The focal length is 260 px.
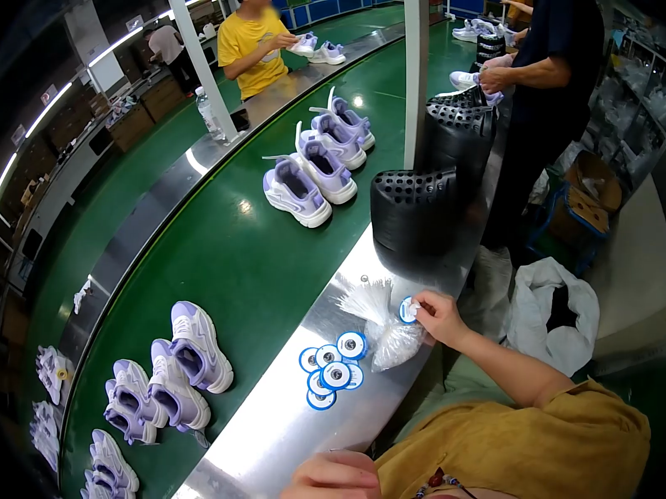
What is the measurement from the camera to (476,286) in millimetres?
909

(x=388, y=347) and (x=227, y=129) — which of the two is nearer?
(x=388, y=347)

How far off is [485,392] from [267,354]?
17.26 inches

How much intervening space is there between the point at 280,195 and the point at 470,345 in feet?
1.672

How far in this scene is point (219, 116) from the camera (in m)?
0.728

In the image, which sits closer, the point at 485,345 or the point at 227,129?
the point at 485,345

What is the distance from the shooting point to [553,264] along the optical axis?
82.1 cm

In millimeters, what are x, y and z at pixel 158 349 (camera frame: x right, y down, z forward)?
(-407, 235, 457)

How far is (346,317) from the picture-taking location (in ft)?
1.513

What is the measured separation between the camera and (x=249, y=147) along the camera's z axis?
79.8cm

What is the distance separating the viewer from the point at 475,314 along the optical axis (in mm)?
888

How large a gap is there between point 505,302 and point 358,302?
0.862 m

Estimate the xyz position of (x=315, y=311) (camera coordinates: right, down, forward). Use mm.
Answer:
(-33, 118, 479)

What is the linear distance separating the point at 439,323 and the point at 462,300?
27.27 inches

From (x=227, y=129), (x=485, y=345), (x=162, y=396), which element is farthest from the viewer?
(x=227, y=129)

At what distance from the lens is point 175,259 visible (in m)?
0.633

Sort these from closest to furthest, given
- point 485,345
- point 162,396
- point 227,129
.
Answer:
point 485,345 → point 162,396 → point 227,129

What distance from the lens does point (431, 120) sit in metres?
0.409

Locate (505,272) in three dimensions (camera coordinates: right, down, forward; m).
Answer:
(0.723, 0.104, 0.894)

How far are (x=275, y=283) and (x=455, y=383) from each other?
1.528 ft

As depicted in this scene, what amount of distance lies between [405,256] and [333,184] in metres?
0.229

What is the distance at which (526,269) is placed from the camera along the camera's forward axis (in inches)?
35.26
